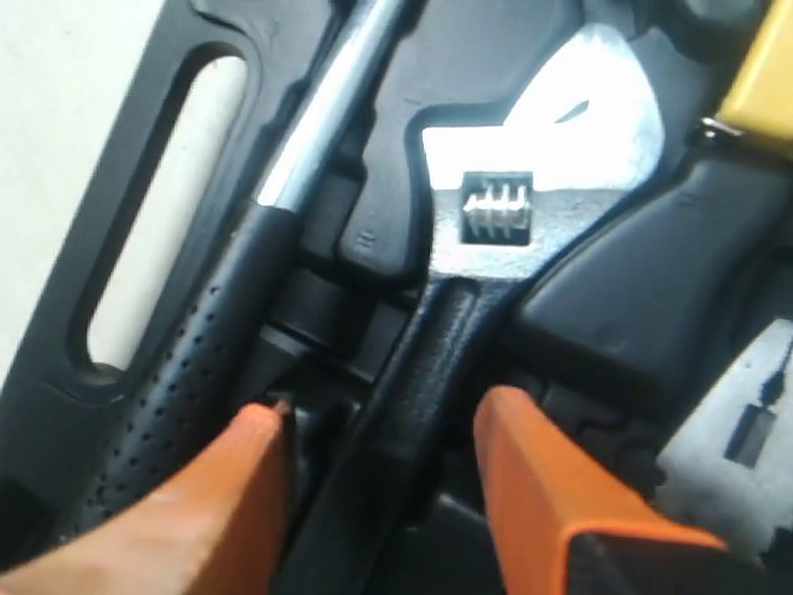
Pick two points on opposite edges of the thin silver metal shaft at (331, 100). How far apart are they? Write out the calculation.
Physical span ≈ 1.1 cm
Edges: (310, 89), (352, 111)
Apparent span = √((352 - 310)² + (111 - 89)²) = 47 px
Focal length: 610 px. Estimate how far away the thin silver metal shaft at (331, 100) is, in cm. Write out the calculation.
Distance = focal length × physical span / apparent span = 610 × 1.1 / 47 = 14.3 cm
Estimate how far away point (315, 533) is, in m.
0.14
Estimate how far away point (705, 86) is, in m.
0.13
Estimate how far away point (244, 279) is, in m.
0.14
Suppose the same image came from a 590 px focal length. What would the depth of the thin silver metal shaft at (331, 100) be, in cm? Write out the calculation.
Distance = focal length × physical span / apparent span = 590 × 1.1 / 47 = 13.8 cm
